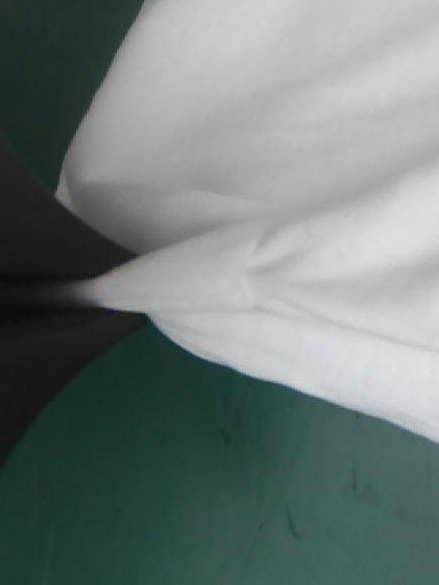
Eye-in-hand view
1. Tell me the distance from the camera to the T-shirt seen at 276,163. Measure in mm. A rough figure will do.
roughly 150 millimetres
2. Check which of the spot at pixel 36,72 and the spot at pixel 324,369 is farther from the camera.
the spot at pixel 36,72
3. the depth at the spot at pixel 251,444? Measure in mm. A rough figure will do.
roughly 155 millimetres
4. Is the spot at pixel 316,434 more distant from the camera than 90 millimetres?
yep
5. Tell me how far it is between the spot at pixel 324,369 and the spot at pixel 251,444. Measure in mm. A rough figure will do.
roughly 37 millimetres
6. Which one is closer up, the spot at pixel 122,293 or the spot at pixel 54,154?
the spot at pixel 122,293
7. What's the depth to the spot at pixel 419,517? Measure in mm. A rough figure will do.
roughly 137 millimetres
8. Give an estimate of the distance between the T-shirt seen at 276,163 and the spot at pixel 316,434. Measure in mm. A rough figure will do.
roughly 83 millimetres
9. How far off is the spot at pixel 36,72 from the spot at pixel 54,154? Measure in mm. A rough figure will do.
roughly 35 millimetres
